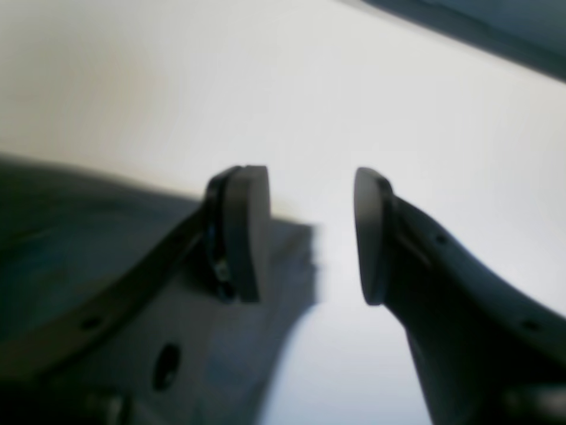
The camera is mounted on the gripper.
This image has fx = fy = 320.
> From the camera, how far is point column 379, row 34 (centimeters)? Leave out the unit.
48.0
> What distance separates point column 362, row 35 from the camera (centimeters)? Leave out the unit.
47.0
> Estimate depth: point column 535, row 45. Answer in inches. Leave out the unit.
20.2
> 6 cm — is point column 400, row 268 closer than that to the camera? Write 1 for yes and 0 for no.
0
